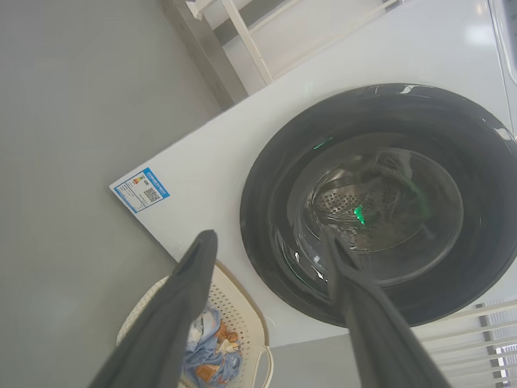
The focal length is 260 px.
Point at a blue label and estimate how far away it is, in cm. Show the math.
Pixel: (139, 189)
Endpoints: (131, 177), (149, 206)
Span in pixels = sqrt((149 - 131)**2 + (206 - 177)**2) = 34 px
Physical span ~ 6.8 cm
Distance = focal length * physical span / span in pixels = 260 * 6.8 / 34 = 52.0 cm
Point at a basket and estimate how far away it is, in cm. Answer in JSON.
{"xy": [249, 318], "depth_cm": 65.4}
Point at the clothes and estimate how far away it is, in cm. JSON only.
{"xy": [211, 355], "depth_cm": 54.6}
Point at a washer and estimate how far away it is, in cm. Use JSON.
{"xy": [233, 140], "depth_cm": 45.2}
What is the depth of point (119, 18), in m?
0.815
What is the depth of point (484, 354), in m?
1.906
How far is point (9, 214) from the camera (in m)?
0.393
